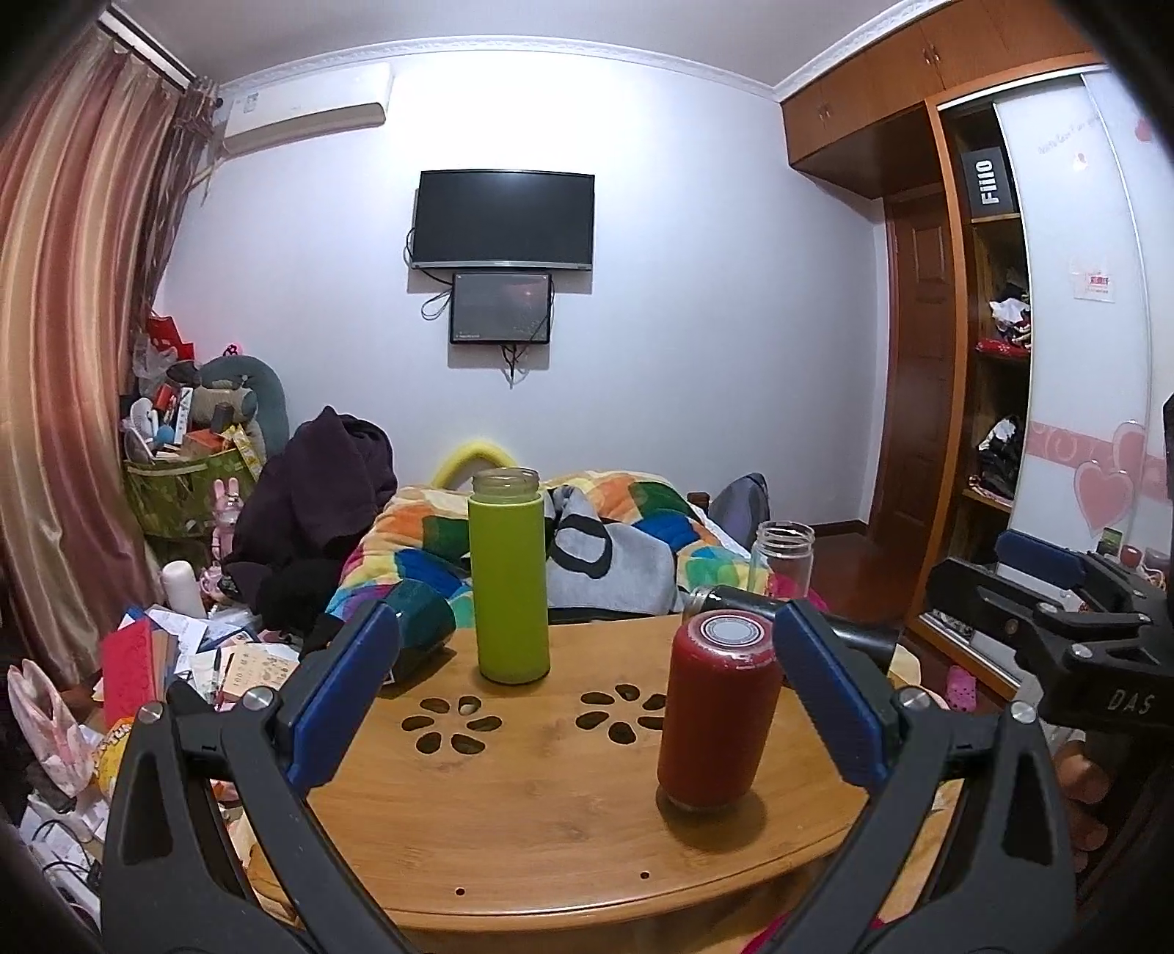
the tall green cup, width
Measure in centimetres.

5.9 cm

